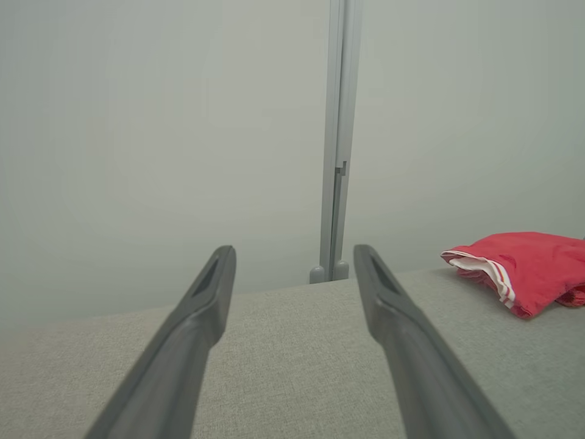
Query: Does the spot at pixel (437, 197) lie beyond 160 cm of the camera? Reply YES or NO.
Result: NO
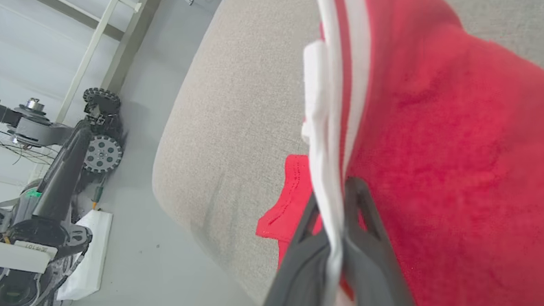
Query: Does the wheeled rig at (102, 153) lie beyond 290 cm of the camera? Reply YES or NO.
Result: NO
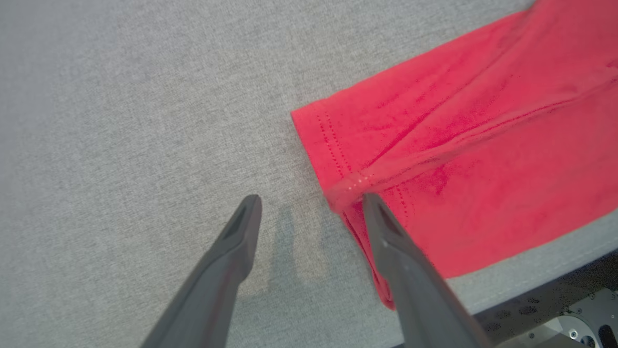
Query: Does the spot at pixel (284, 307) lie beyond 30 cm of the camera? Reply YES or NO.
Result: NO
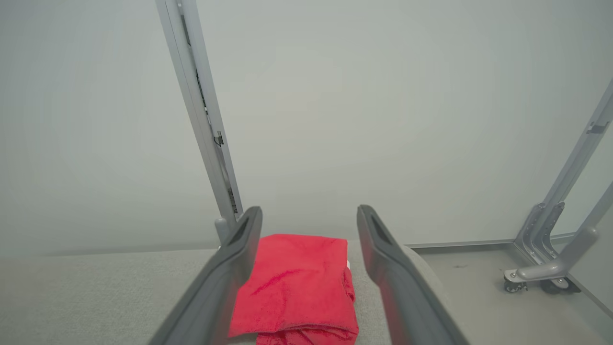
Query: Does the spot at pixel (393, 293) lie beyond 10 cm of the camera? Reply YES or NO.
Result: NO
